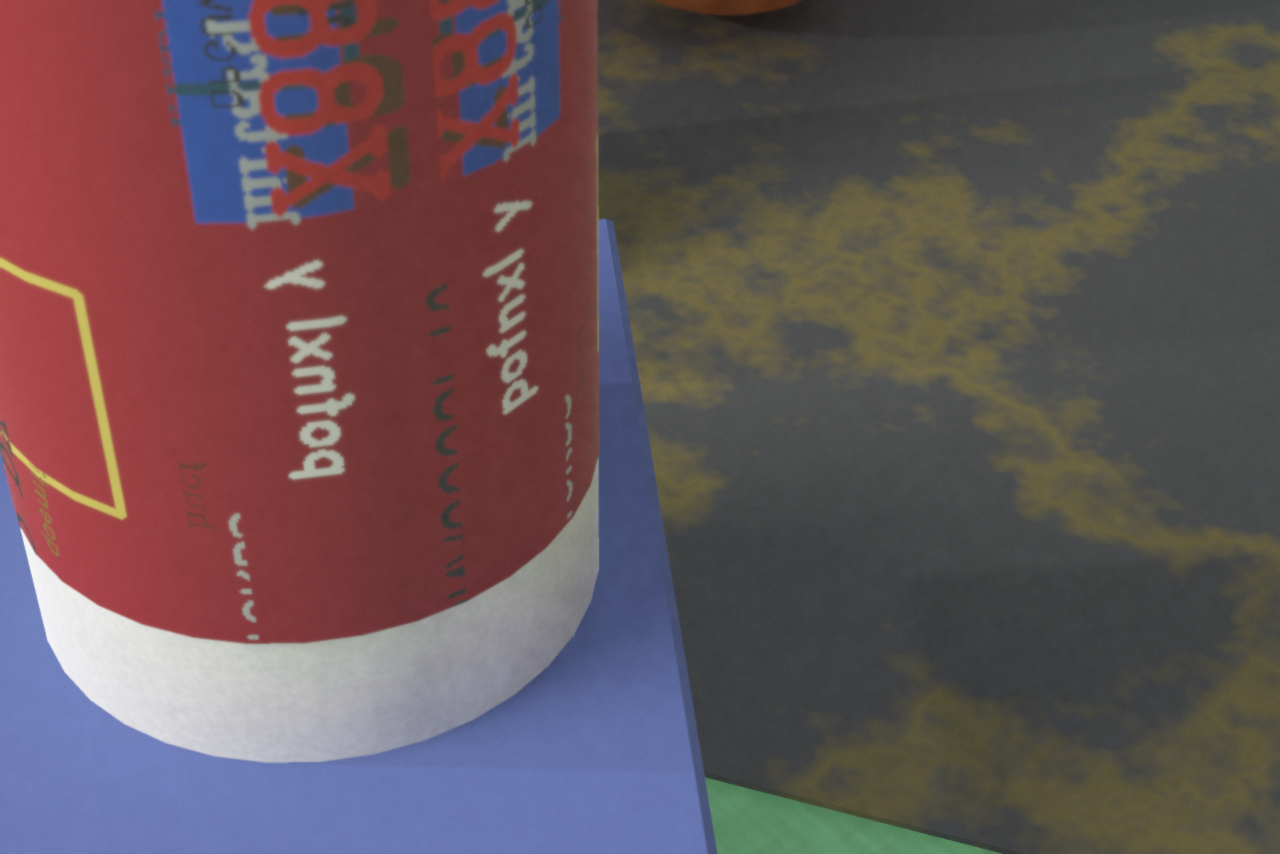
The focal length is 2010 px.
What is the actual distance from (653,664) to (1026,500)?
0.430 feet

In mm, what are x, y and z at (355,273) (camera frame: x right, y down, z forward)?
(-21, -11, 150)

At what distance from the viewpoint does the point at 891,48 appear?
42.3 centimetres

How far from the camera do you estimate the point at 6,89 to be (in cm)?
14.2

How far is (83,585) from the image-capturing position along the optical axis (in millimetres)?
175

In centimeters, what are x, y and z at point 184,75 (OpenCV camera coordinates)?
(-3.1, -2.4, 13.8)

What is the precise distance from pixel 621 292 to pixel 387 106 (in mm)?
99

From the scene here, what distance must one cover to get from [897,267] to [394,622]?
0.202 metres

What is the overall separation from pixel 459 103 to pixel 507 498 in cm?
4.0

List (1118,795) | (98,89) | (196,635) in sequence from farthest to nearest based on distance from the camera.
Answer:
1. (1118,795)
2. (196,635)
3. (98,89)

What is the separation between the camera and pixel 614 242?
0.249 meters

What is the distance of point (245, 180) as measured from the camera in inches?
5.63

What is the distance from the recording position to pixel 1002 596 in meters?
0.291

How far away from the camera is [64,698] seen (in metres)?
0.187

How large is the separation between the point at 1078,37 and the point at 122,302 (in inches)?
12.42

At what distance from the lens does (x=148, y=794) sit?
0.178 metres

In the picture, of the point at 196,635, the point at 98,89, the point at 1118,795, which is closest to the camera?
the point at 98,89

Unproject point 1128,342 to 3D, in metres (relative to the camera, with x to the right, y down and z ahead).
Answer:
(0.083, -0.014, 0.341)

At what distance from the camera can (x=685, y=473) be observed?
31.2 centimetres

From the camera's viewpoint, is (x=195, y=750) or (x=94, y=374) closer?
(x=94, y=374)

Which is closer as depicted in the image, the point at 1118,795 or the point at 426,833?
the point at 426,833

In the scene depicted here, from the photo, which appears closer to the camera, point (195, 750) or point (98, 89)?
point (98, 89)

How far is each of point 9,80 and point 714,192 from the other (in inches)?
9.59
